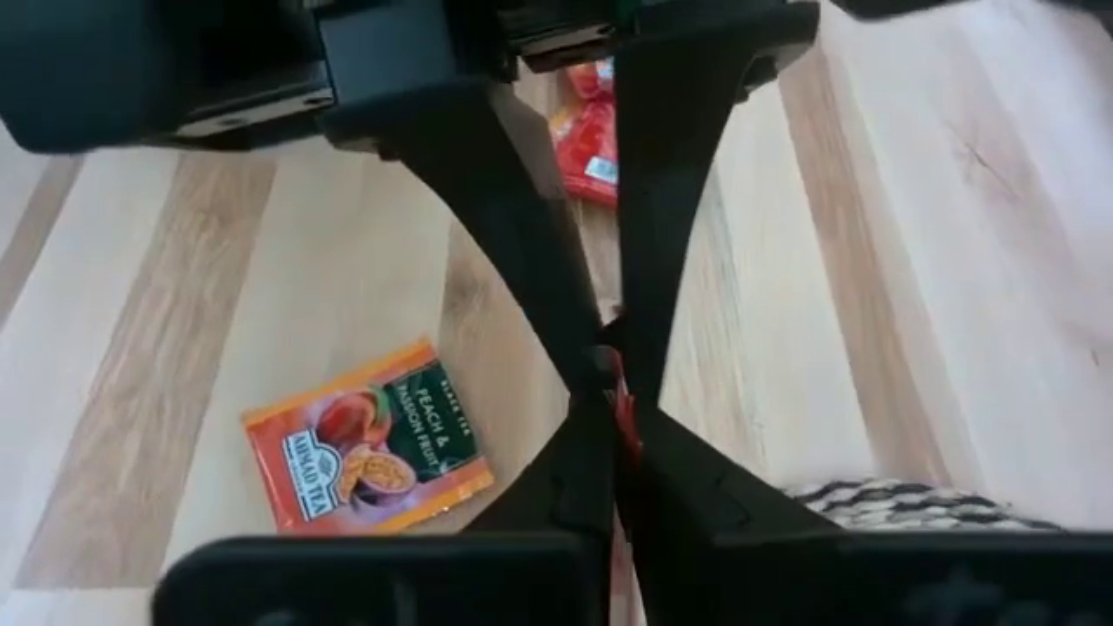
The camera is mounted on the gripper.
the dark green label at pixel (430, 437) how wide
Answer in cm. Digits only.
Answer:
2.9
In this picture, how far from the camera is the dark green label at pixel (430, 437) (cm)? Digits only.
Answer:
21.1
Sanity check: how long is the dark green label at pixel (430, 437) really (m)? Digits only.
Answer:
0.041
